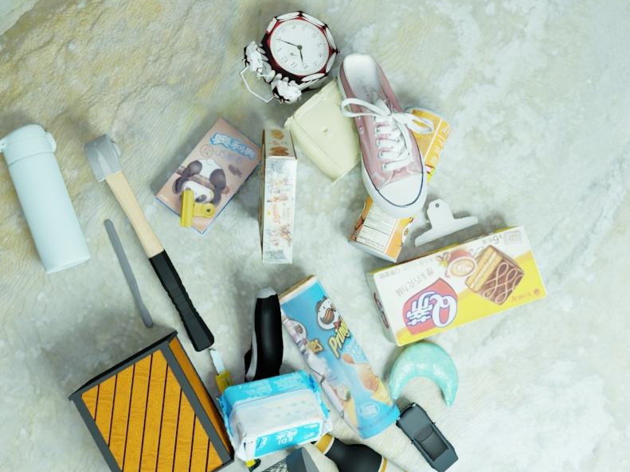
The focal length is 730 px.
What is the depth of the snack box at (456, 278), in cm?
105.0
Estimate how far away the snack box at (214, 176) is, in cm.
106.0
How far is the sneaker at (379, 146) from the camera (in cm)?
97.7
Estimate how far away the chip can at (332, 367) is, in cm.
102.6
